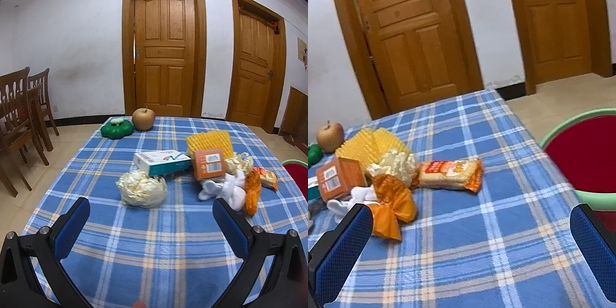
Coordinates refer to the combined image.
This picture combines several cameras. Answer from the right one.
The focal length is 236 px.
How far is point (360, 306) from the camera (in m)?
0.152
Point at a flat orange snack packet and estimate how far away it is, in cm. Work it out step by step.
Position in the image: (450, 174)
Opposite edges: (449, 189), (451, 160)
Span in pixels = √((451 - 449)² + (189 - 160)²) = 29 px
Real span ≈ 3.6 cm
Distance from the camera = focal length × real span / span in pixels = 236 × 3.6 / 29 = 29.3 cm
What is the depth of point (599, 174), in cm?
44.4
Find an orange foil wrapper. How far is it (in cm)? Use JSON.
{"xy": [393, 206], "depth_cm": 23.0}
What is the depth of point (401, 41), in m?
1.861
